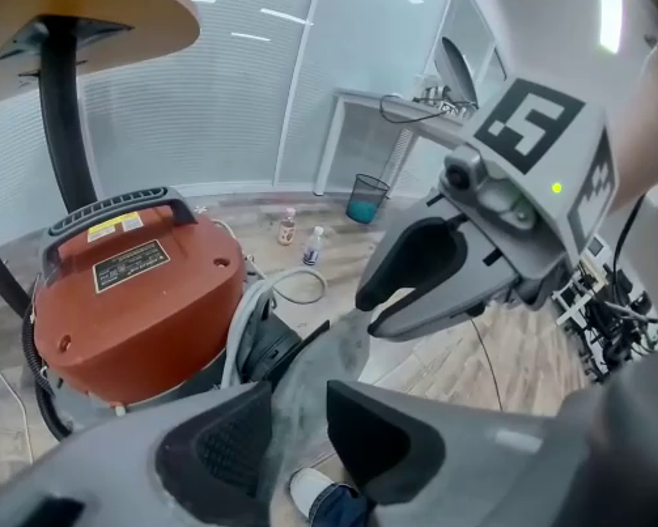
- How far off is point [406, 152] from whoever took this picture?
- 175.2cm
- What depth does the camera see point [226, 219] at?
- 92.8cm
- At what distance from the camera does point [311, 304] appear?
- 69.8cm
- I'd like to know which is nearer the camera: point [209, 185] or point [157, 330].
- Point [157, 330]
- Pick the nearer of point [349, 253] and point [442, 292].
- Point [442, 292]
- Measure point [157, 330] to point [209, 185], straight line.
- 126.2cm
